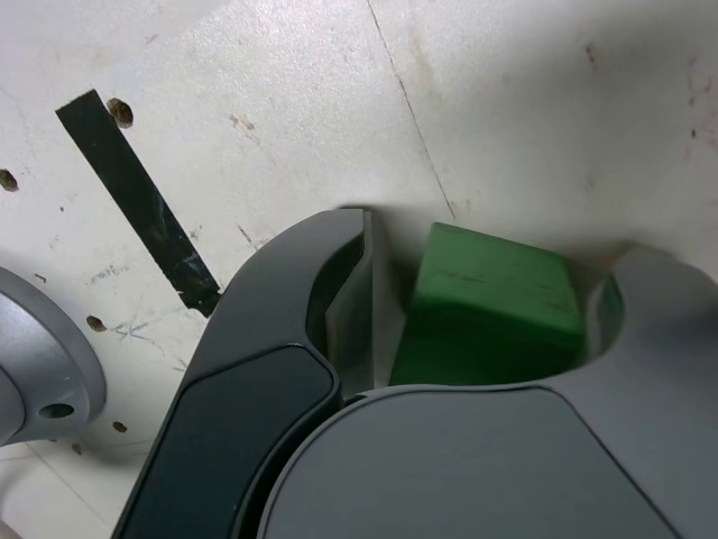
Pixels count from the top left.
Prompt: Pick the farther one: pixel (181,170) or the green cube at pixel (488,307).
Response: Pixel (181,170).

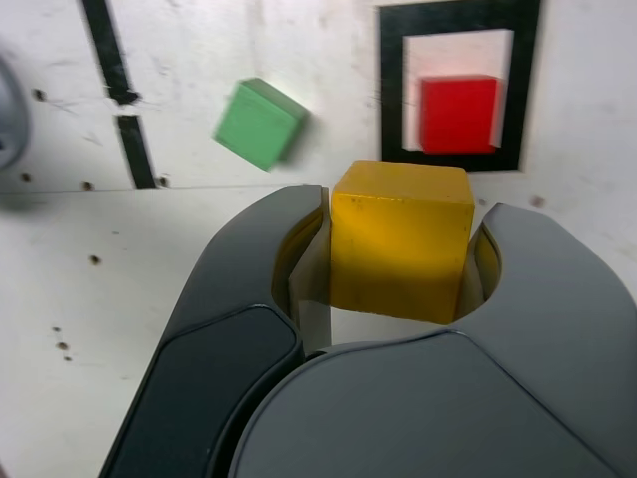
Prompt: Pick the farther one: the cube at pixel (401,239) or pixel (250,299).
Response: The cube at pixel (401,239).

